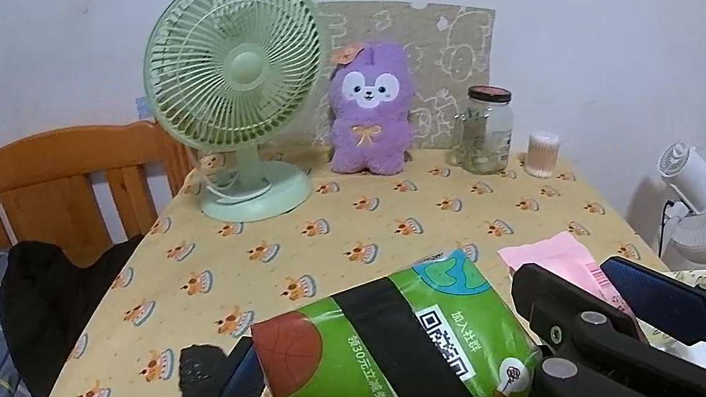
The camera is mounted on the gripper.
(1) Quick check: width of the purple plush toy?
Solution: Somewhere near 0.126m.
(2) Find the distance between the green desk fan and the camera.
Solution: About 0.344m.
(3) Could you tell me how far apart the green desk fan seen at (234, 54) and the purple plush toy seen at (372, 90) really are?
Solution: Roughly 0.273m in a straight line.
